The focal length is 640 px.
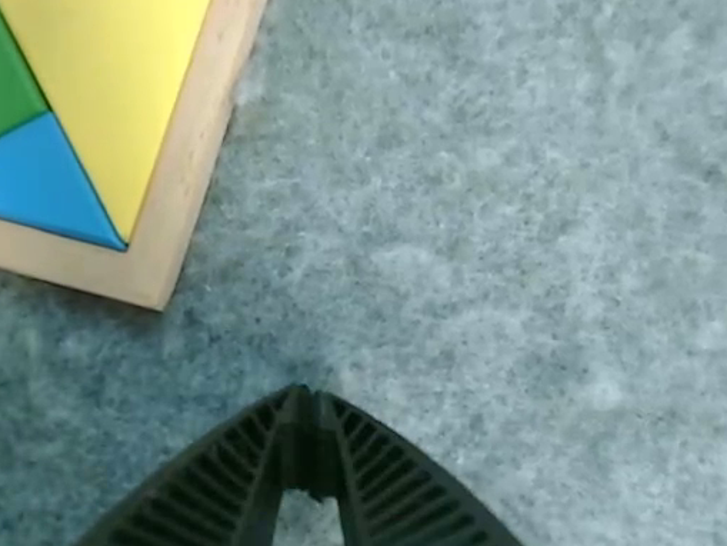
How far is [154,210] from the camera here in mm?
130

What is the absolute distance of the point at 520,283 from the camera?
0.138 metres

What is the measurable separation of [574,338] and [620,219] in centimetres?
2.8

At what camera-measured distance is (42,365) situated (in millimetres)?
130

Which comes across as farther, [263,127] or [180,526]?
[263,127]

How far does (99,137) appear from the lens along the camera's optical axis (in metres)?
0.131

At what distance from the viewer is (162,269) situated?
0.421 feet

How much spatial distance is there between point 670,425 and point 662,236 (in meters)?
0.040

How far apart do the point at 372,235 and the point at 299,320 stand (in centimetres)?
2.4

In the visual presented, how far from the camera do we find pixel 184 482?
0.094 m

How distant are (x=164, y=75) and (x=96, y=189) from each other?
2.8 centimetres

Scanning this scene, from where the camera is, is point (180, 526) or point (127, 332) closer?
point (180, 526)

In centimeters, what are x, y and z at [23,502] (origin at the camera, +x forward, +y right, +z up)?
(12.5, -6.7, -4.5)

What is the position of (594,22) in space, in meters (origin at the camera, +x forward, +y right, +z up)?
(0.149, 0.053, 0.057)

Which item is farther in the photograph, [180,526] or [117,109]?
[117,109]

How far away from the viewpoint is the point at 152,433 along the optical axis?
0.129 metres

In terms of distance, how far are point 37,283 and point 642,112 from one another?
0.445ft

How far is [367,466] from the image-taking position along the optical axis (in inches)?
3.99

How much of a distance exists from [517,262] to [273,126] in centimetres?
6.1

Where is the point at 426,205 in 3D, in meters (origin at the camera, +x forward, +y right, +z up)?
(0.140, 0.014, 0.015)

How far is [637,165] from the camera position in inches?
5.65
